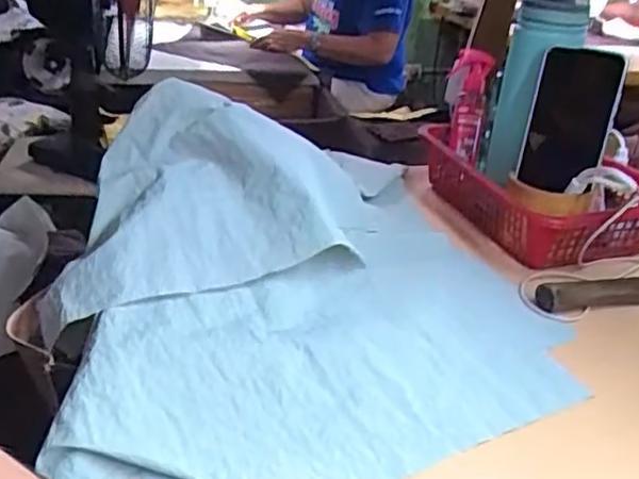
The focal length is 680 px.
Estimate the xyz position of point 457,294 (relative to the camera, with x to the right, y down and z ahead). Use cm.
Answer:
(12.2, 4.9, 61.3)

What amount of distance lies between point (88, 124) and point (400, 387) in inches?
45.45

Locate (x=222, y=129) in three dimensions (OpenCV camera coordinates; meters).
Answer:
(-0.095, -0.108, 0.665)

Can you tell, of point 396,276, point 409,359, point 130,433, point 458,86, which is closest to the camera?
point 130,433

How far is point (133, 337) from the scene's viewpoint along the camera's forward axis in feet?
1.592

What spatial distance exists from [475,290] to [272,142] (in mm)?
240

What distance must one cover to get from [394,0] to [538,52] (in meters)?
1.026

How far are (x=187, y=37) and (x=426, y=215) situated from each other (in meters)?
1.148

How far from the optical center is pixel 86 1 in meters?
1.287

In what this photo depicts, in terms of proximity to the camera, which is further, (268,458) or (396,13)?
(396,13)

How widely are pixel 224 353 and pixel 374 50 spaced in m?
1.222

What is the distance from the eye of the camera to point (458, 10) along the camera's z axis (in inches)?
79.94

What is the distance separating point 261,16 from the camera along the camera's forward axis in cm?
173.4

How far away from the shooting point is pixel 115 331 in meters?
0.488

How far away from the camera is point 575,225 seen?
2.079 feet

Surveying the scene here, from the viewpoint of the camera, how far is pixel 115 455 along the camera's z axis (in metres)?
0.412

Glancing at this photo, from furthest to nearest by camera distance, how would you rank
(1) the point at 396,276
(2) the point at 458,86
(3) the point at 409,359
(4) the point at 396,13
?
(4) the point at 396,13 > (2) the point at 458,86 > (1) the point at 396,276 > (3) the point at 409,359

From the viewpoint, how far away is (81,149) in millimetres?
1425

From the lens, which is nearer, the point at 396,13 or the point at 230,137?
the point at 230,137

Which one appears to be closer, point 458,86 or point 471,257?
point 471,257

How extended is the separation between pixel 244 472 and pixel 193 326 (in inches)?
4.92

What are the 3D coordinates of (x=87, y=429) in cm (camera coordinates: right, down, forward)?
(-14.4, 11.8, 42.0)

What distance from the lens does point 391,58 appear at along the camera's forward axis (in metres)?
1.646
